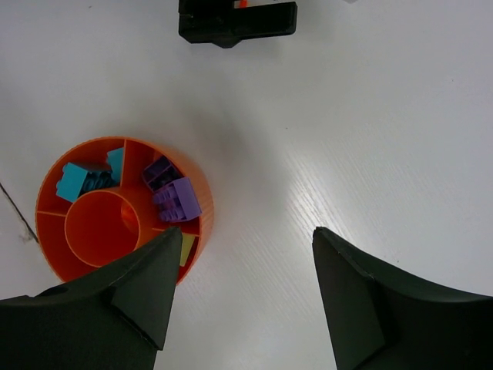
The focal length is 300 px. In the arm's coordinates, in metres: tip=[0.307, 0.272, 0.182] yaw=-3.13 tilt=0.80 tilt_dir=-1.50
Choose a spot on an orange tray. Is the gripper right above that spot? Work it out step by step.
Orange tray: at (86, 233)
Where the gripper would land: (258, 198)
Error right in the image ≈ -0.144 m
Error up in the image ≈ -0.020 m
Image right, in the arm's axes = (cos(yaw), sin(yaw)) = (cos(-3.13), sin(-3.13)) = (-1.000, -0.012)
Image up, in the arm's axes = (-sin(yaw), cos(yaw)) = (0.012, -1.000)
Move = error right * image right + error up * image up = -0.144 * (-1.000, -0.012) + (-0.020) * (0.012, -1.000) = (0.144, 0.022) m
Goal = tip + move = (0.307, 0.272) + (0.144, 0.022) = (0.451, 0.294) m
Length of the move = sqrt(0.144^2 + 0.022^2) = 0.146 m
Lined up (within 0.02 m)? 0.146 >= 0.02, so no
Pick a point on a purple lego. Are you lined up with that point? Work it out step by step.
Purple lego: at (177, 202)
Where the gripper would land: (258, 198)
Error right in the image ≈ -0.060 m
Error up in the image ≈ 0.008 m
Image right, in the arm's axes = (cos(yaw), sin(yaw)) = (cos(-3.13), sin(-3.13)) = (-1.000, -0.012)
Image up, in the arm's axes = (-sin(yaw), cos(yaw)) = (0.012, -1.000)
Move = error right * image right + error up * image up = -0.060 * (-1.000, -0.012) + 0.008 * (0.012, -1.000) = (0.060, -0.007) m
Goal = tip + move = (0.307, 0.272) + (0.060, -0.007) = (0.367, 0.265) m
Length of the move = sqrt(0.060^2 + (-0.007)^2) = 0.060 m
Lined up (within 0.02 m)? 0.060 >= 0.02, so no
